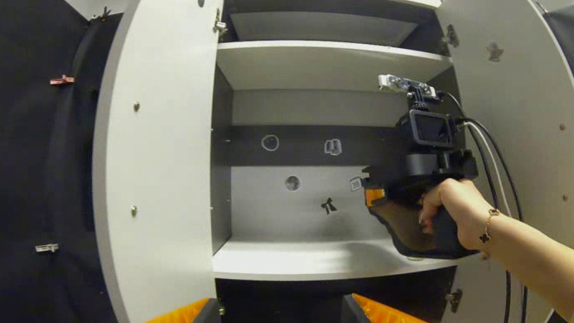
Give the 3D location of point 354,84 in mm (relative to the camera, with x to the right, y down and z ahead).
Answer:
(177, -231, 651)

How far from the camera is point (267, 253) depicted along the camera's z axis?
51.9cm

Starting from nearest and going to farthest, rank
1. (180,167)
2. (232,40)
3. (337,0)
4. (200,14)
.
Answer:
(180,167) → (200,14) → (337,0) → (232,40)

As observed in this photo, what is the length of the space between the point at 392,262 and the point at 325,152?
36.5 centimetres

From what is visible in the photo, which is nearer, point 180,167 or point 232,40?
point 180,167

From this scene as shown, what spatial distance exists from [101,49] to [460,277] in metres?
1.50

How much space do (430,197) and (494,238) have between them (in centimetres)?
9.9

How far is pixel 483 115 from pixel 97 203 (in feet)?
1.75

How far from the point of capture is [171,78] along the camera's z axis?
27.3cm

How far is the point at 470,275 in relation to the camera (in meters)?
0.34

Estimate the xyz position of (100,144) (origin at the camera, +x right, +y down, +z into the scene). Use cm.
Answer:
(-13.8, -1.7, 16.2)

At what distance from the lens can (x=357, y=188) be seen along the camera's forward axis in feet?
2.23

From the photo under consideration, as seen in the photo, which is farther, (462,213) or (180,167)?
(180,167)

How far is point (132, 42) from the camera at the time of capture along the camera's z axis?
182 mm

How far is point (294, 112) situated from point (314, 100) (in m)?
0.07

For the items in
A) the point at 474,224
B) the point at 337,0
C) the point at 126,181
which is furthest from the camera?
the point at 337,0

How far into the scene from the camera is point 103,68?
866mm

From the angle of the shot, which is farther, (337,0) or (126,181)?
(337,0)

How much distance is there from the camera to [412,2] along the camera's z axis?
18.34 inches

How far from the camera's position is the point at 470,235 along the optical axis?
21.9cm

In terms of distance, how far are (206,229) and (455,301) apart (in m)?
0.48

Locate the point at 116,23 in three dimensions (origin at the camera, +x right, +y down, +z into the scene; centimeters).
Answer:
(-78.6, -75.4, 89.1)

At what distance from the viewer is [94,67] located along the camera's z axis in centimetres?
86.1
